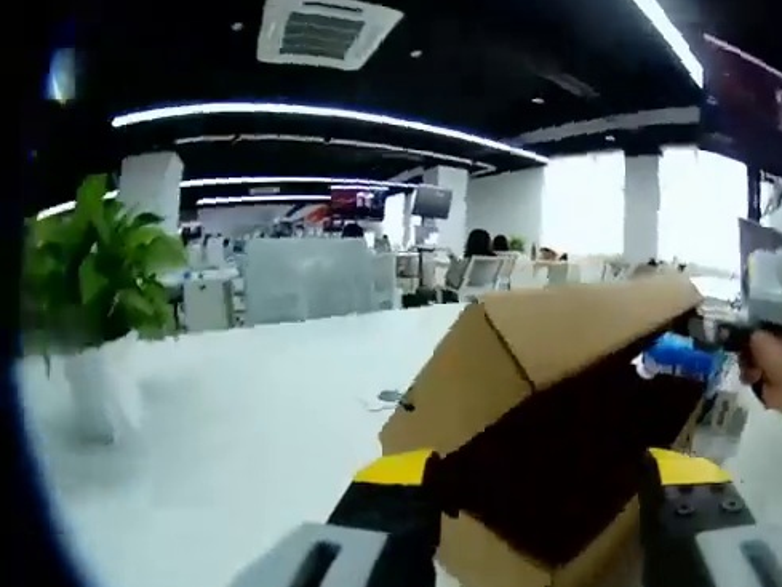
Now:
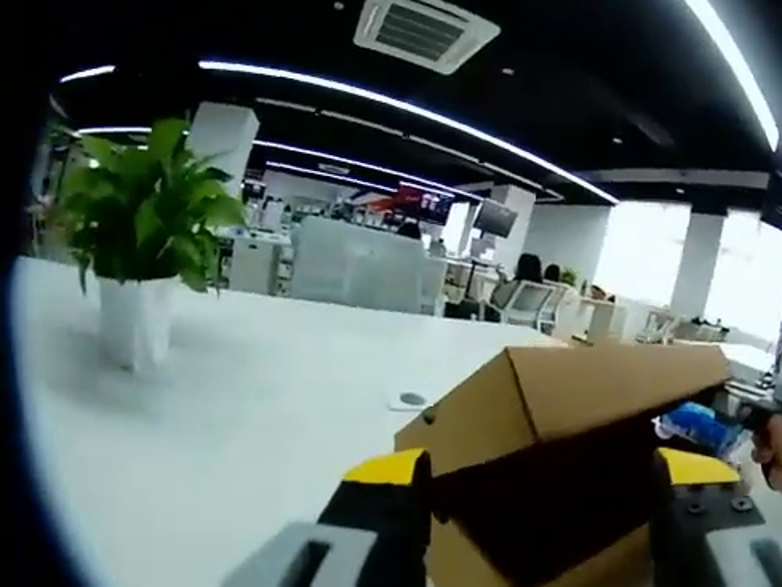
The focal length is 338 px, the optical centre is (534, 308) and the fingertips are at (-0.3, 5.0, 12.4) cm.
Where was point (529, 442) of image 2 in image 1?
[530, 393]
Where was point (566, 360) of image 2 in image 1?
[540, 303]
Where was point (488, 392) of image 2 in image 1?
[467, 350]
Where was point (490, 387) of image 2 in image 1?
[467, 344]
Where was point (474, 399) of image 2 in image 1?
[453, 361]
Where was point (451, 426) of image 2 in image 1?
[435, 399]
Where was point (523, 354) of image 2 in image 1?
[496, 303]
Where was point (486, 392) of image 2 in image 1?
[465, 350]
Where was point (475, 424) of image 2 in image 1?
[462, 391]
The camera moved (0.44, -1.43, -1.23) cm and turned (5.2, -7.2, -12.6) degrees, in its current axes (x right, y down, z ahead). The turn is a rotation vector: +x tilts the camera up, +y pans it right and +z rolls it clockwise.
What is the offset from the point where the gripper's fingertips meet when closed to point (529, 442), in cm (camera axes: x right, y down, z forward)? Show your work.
Same point in image 1: (530, 393)
Lens distortion: too large to triangulate
Depth by eye ≈ 11.3 cm
Right of the camera ≈ -0.2 cm
Down from the camera ≈ 4.8 cm
From the fingertips = (right, down, depth) - fingertips = (-0.2, 4.8, 11.3) - (-0.3, 5.0, 12.4) = (0.1, -0.2, -1.1) cm
Between the fingers? yes
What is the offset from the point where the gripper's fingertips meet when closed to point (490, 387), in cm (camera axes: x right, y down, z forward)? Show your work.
Same point in image 1: (467, 344)
Lens distortion: too large to triangulate
Depth by eye ≈ 13.4 cm
Right of the camera = (x - centre x) * depth / focal length = (490 - 534) * 13.4 / 338 = -1.7 cm
Down from the camera = (y - centre y) * depth / focal length = (387 - 308) * 13.4 / 338 = 3.1 cm
From the fingertips = (right, down, depth) - fingertips = (-1.7, 3.1, 13.4) - (-0.3, 5.0, 12.4) = (-1.4, -1.9, 1.0) cm
Between the fingers? no
